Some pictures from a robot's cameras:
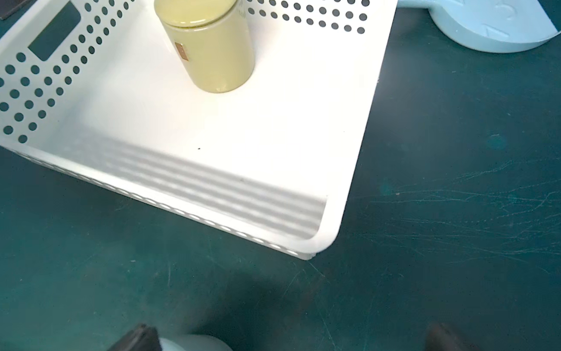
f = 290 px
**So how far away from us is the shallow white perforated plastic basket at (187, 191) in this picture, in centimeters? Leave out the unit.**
28.9

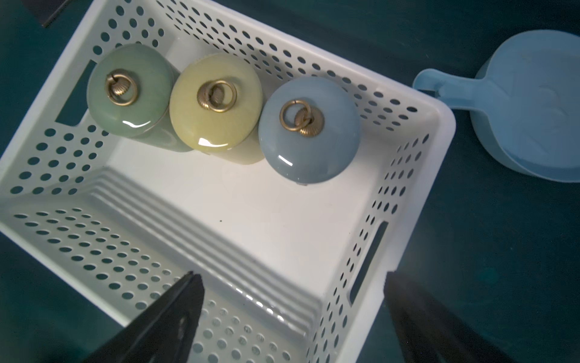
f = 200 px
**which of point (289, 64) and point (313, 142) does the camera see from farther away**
point (289, 64)

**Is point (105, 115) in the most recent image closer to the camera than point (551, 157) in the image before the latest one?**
yes

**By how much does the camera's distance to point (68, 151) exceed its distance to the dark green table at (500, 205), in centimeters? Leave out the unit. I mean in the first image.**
5.8

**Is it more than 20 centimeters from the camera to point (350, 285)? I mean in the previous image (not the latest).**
yes

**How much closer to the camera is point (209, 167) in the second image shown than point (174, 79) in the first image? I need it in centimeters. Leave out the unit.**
10.1

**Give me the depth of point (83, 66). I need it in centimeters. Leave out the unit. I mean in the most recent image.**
19.6

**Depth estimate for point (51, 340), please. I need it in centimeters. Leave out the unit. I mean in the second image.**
24.8

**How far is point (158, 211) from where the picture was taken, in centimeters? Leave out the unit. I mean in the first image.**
28.4

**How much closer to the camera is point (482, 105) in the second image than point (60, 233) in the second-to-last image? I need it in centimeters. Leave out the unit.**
7.4

